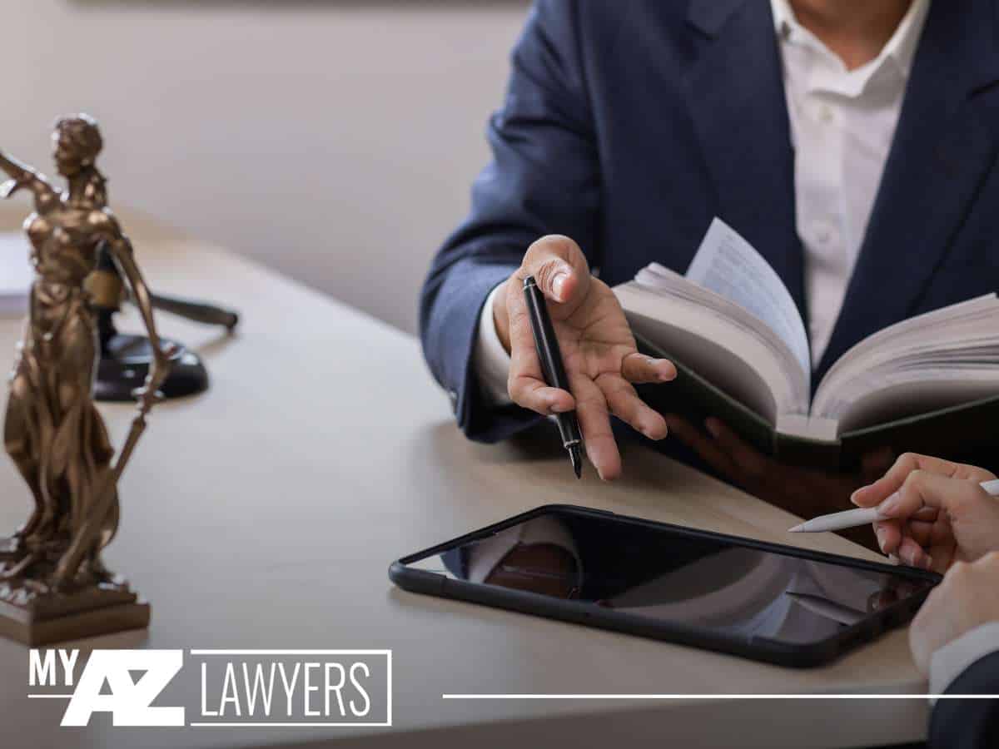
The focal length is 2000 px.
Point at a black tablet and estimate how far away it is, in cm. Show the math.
Location: (673, 584)
Edges: (393, 564), (916, 608)
Apparent size = √((916 − 393)² + (608 − 564)²) = 525 px
Actual size ≈ 27.0 cm
Distance = focal length × actual size ÷ apparent size = 2000 × 27.0 ÷ 525 = 102.9 cm
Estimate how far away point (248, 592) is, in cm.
104.7
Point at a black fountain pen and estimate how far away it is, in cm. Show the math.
Location: (554, 368)
Edges: (529, 275), (581, 475)
Apparent size = √((581 − 529)² + (475 − 275)²) = 207 px
Actual size ≈ 12.3 cm
Distance = focal length × actual size ÷ apparent size = 2000 × 12.3 ÷ 207 = 118.8 cm
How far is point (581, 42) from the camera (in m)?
1.63
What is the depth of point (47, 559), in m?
1.01
